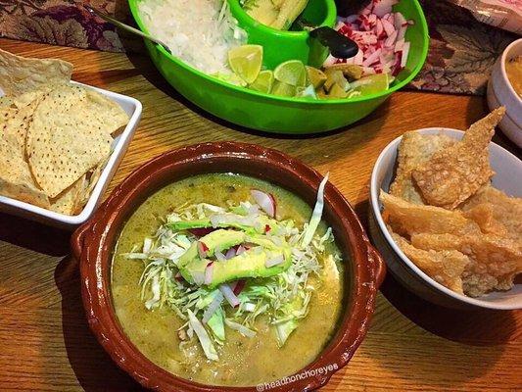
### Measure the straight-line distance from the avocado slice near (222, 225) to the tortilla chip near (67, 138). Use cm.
11.8 centimetres

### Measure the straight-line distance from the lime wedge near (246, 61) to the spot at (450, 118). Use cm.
17.4 centimetres

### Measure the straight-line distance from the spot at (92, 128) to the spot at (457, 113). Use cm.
30.1 centimetres

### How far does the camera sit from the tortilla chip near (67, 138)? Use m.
0.535 metres

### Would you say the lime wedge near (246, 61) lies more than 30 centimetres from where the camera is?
yes

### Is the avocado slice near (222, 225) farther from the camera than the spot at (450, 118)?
no

